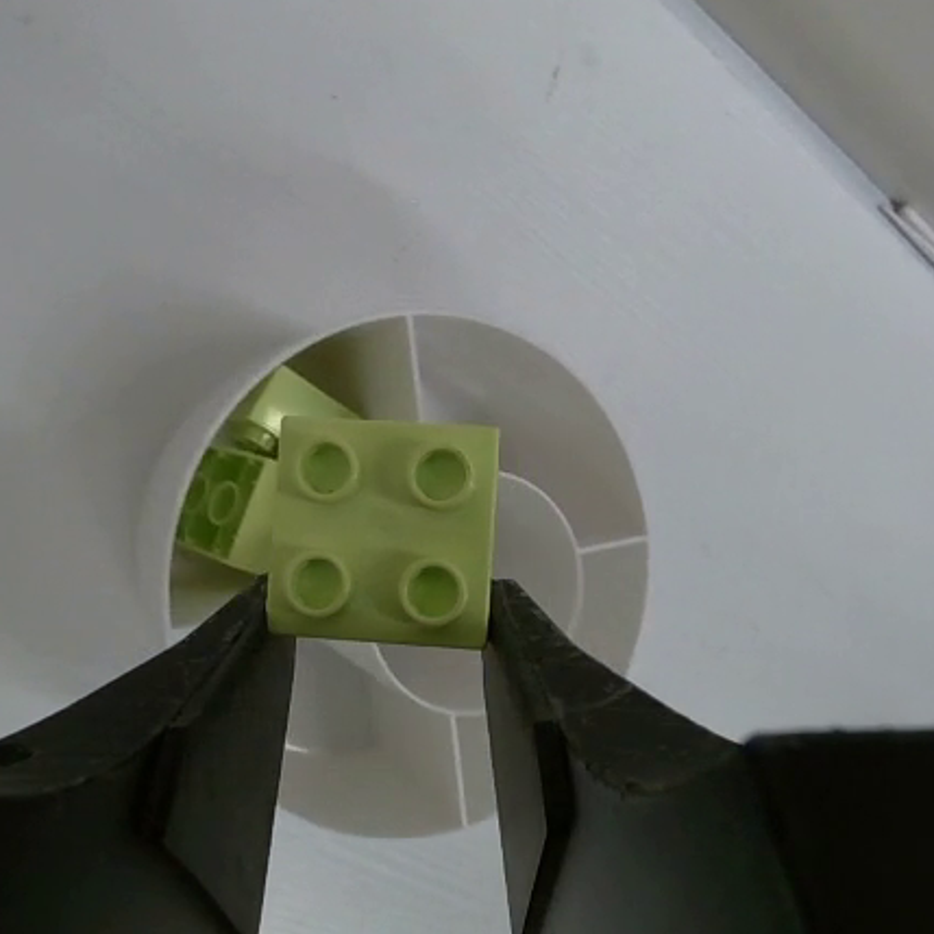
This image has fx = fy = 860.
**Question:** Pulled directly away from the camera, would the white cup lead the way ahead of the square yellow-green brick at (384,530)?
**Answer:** yes

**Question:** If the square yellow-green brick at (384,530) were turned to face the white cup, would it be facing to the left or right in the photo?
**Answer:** right

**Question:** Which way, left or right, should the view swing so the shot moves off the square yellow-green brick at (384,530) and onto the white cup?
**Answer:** right

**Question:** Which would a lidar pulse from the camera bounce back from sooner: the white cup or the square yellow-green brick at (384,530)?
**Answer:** the square yellow-green brick

